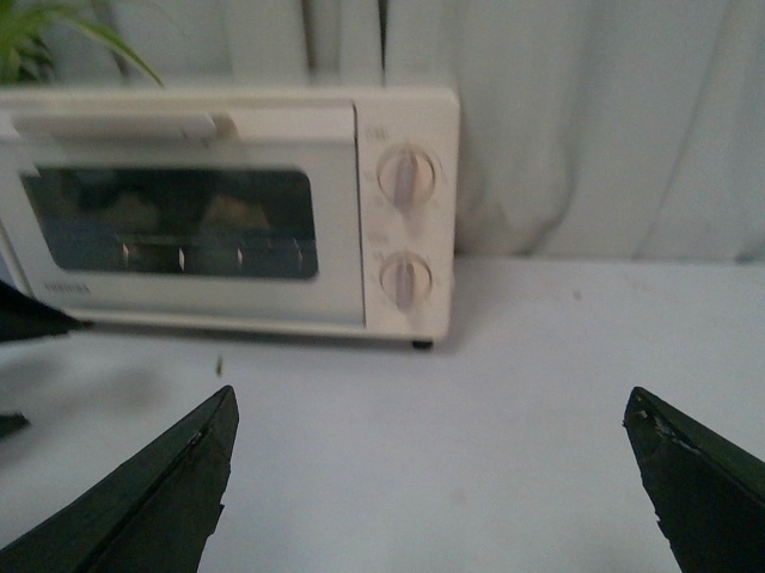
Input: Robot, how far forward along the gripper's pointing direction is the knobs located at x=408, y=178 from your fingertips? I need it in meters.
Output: 0.218 meters.
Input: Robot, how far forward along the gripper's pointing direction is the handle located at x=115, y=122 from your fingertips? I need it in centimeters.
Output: 24.0 centimeters.
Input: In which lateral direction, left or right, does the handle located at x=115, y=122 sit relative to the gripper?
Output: Left.
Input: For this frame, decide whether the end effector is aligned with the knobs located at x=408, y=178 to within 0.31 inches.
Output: Nope.
